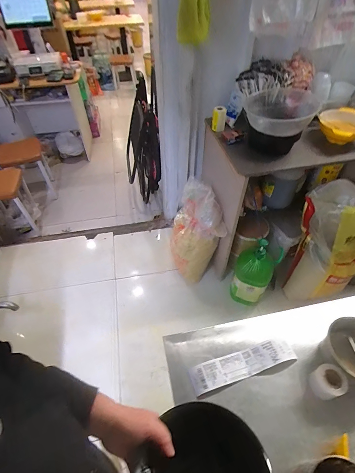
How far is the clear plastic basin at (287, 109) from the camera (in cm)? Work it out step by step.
Edge pixels: (243, 107), (321, 107)
Real size ≈ 32.0 cm
Apparent size = 321 − 243 = 78 px
Focal length ≈ 270 px
Depth = focal length × real size / apparent size = 270 × 32.0 / 78 = 110.8 cm
